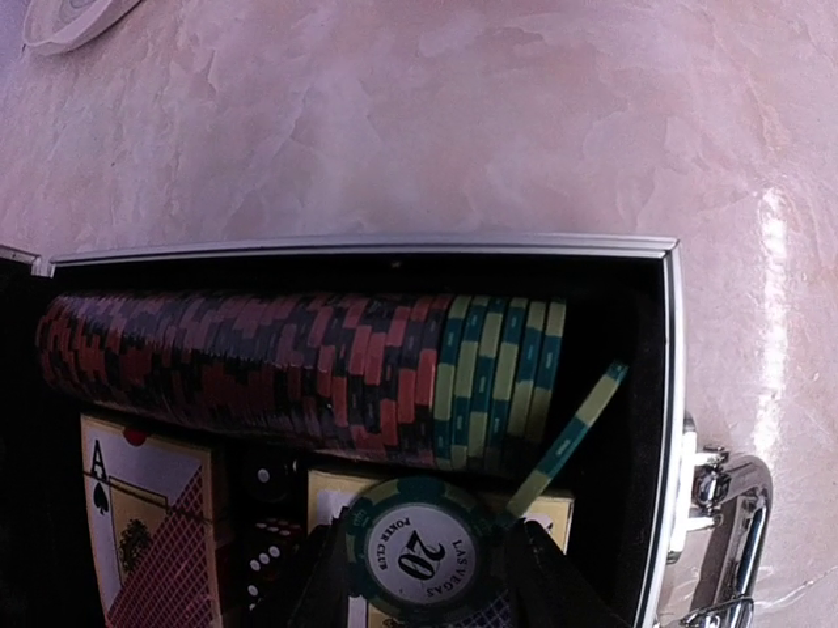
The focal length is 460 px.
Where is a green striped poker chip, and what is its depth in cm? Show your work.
Pixel: (449, 352)
Opposite edges: (438, 466), (458, 295)
Span in pixels = √((458 − 438)² + (466 − 295)²) = 172 px
Physical span ≈ 3.5 cm
Depth = focal length × physical span ÷ span in pixels = 460 × 3.5 ÷ 172 = 9.4 cm
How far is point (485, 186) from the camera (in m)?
0.132
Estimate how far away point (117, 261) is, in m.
0.125
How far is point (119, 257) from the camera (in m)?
0.125
